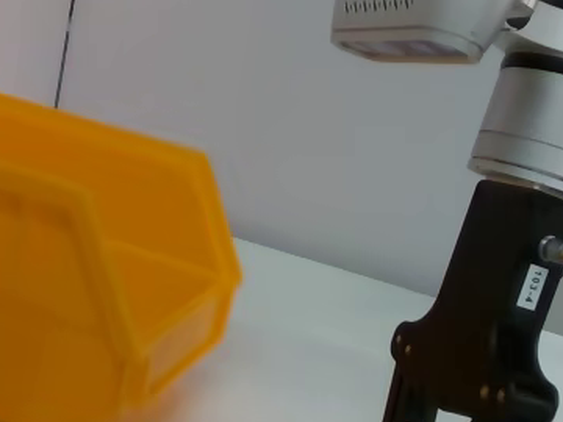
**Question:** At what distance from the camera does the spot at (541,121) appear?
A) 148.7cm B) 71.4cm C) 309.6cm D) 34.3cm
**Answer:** D

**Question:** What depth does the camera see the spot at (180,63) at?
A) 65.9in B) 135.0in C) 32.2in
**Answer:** C

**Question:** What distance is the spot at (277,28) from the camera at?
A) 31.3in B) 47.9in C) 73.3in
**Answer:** A

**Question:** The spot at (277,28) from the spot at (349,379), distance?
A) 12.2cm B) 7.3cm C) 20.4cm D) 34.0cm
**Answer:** D

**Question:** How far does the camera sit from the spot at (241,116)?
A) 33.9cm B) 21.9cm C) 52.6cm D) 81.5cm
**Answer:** D

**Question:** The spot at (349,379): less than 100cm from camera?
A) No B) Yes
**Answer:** B

